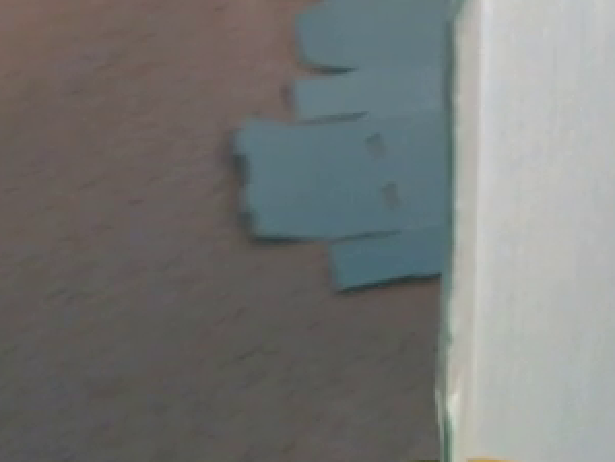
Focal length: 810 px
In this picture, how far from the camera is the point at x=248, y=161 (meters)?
0.512 m
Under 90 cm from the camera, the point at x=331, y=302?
yes
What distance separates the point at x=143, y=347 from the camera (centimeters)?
42.7 cm
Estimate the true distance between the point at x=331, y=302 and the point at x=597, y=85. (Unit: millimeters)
334 mm
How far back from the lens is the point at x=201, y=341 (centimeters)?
42.9 cm
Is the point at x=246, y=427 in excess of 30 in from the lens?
no
